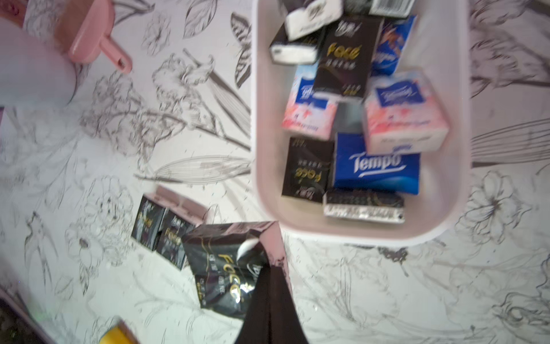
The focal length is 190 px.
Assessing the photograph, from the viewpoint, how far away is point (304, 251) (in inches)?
9.02

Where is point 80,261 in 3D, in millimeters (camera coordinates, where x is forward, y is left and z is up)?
(335, 329, -152)

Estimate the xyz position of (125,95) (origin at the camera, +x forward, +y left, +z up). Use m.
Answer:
(0.316, 0.238, 0.111)

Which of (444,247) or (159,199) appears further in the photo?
(159,199)

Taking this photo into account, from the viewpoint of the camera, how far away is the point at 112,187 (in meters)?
0.32

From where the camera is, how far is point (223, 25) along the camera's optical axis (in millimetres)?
270

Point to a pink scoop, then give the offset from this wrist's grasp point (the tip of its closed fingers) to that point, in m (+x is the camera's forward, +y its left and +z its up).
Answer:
(95, 44), offset (0.231, 0.297, 0.246)

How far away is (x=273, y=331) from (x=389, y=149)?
156mm

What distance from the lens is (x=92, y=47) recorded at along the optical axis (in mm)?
327

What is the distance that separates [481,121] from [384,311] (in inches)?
7.87

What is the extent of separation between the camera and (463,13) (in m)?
0.14

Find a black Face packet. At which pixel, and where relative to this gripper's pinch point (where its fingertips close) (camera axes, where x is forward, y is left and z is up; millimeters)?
[341,56], offset (75, -63, 143)

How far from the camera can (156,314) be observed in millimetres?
287

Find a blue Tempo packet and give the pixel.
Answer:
(376,167)

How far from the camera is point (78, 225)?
1.113ft

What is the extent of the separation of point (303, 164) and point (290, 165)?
0.01 meters

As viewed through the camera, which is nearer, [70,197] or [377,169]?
[377,169]

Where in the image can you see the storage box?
[357,232]

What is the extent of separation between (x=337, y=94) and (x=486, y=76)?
0.486 feet

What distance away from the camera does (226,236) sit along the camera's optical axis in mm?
97

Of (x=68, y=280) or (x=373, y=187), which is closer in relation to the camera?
(x=373, y=187)
